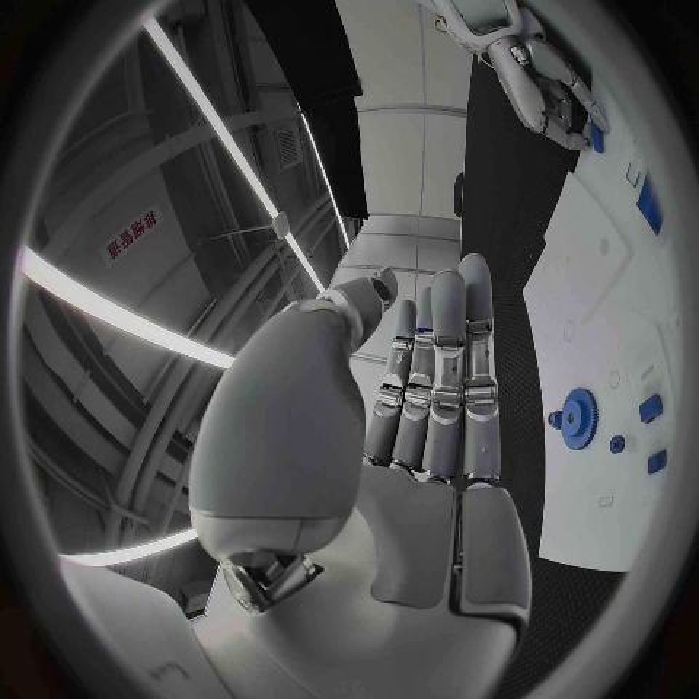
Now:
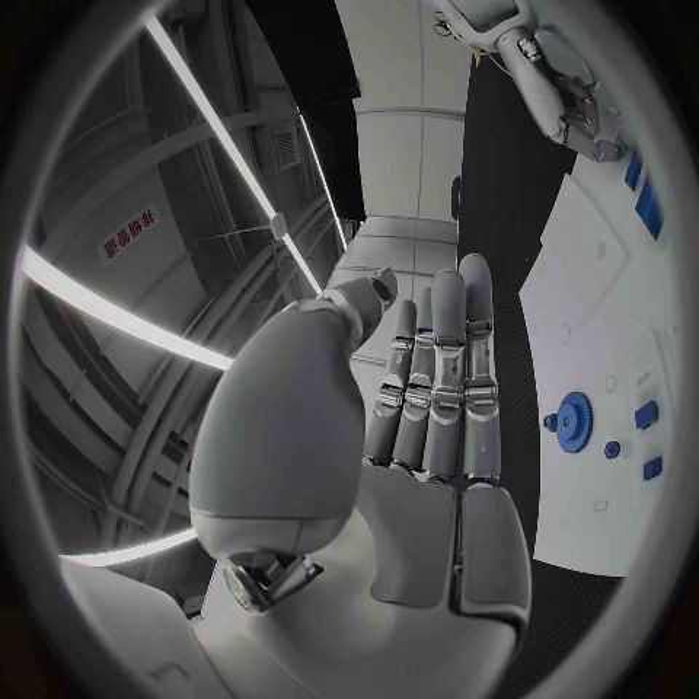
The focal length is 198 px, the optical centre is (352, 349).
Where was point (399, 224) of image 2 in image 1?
[402, 222]
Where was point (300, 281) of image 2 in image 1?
[303, 280]
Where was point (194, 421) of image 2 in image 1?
[198, 420]
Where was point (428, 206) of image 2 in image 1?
[431, 203]
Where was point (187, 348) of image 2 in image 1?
[191, 348]
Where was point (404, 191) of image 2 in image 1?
[406, 189]
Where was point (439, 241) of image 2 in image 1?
[442, 238]
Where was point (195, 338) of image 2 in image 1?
[199, 338]
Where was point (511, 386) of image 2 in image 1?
[516, 384]
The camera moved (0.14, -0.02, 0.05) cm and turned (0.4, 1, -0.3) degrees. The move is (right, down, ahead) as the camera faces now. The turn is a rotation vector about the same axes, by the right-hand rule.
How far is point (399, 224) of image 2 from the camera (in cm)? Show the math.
Match in image 1: (402, 222)
Lens distortion: too large to triangulate
Depth ≈ 212.0 cm
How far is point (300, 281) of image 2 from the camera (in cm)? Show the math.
Match in image 1: (303, 280)
Lens distortion: too large to triangulate
Depth ≈ 389.2 cm
